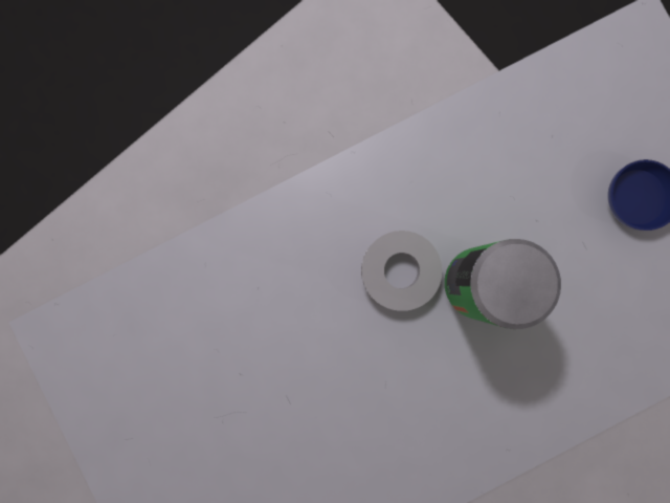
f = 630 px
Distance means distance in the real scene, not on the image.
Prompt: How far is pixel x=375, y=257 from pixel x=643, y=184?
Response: 26 cm

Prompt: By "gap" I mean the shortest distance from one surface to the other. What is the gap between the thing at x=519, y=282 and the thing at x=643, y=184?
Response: 10 cm

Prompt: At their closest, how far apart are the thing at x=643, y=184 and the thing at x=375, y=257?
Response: 16 cm

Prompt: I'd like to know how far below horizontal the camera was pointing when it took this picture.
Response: 87 degrees

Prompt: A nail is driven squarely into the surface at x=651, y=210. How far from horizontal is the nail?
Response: 90 degrees

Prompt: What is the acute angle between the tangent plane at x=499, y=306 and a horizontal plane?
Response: 0 degrees

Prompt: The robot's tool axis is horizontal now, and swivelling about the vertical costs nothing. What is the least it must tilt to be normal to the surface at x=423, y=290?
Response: 90 degrees

